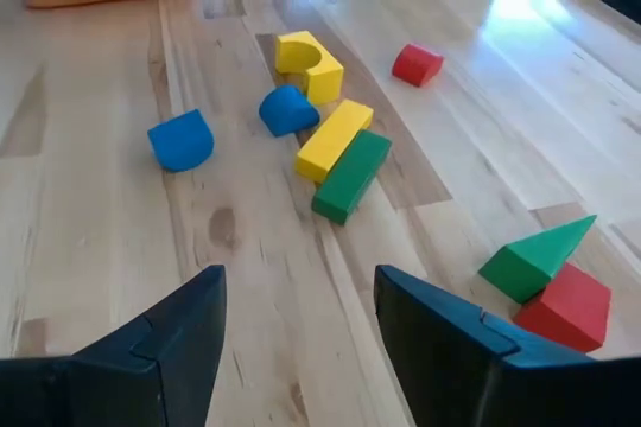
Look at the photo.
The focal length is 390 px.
the green wedge at column 534, row 260 forward separation from the gripper tips along the gripper's axis (centimeters):
7.7
the green wedge at column 534, row 260 left-right offset from the jaws (centimeters; count right as positive):
+12.4
the green bar at column 353, row 174 L-R distance from jaws (centimeters; positive means right):
+4.4
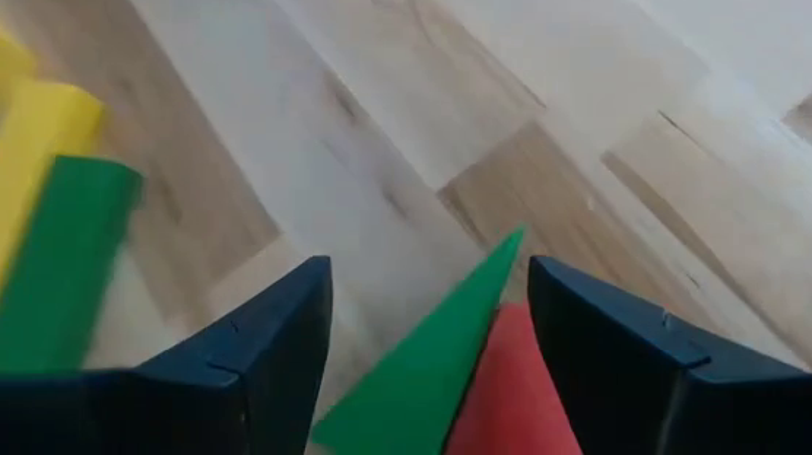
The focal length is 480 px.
the green block at column 419, row 360 left-right offset from the jaws (centimeters; positive means right):
-0.5
the red block at column 514, row 382 L-R distance from jaws (centimeters; positive means right):
+2.1
